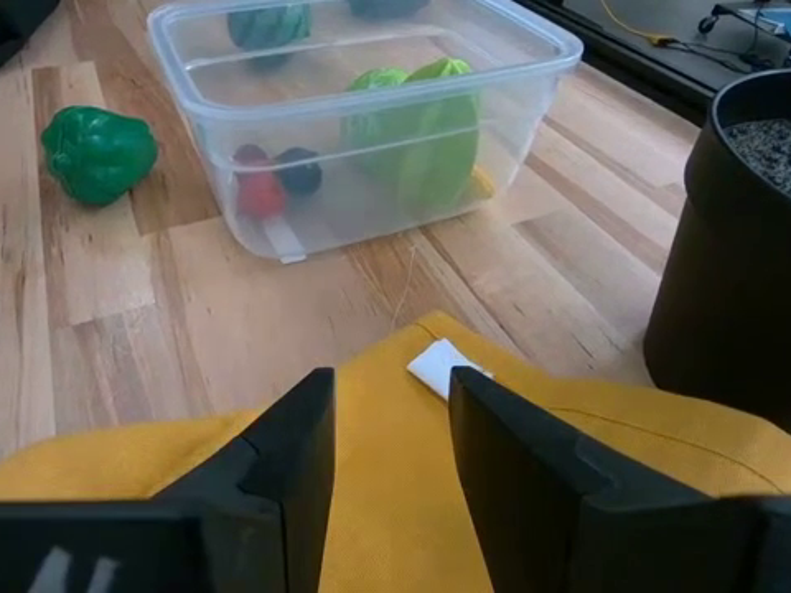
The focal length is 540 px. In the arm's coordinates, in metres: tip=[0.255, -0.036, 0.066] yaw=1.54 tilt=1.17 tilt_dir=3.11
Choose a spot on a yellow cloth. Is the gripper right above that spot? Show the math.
Yellow cloth: at (401, 541)
Going straight down, the gripper lands at: (378, 543)
Gap right in the image ≈ 0.007 m
Gap up in the image ≈ 0.001 m
Image right, in the arm's axes = (cos(yaw), sin(yaw)) = (cos(1.54), sin(1.54)) = (0.031, 1.000)
Image up, in the arm's axes = (-sin(yaw), cos(yaw)) = (-1.000, 0.031)
Move = gap right × image right + gap up × image up = 0.007 × (0.031, 1.000) + 0.001 × (-1.000, 0.031) = (-0.001, 0.007) m
Target = tip + move = (0.255, -0.036) + (-0.001, 0.007) = (0.254, -0.029) m
Length of the move = √((-0.001)² + 0.007²) = 0.007 m
Lined up (within 0.02 m)? 0.007 < 0.02, so yes
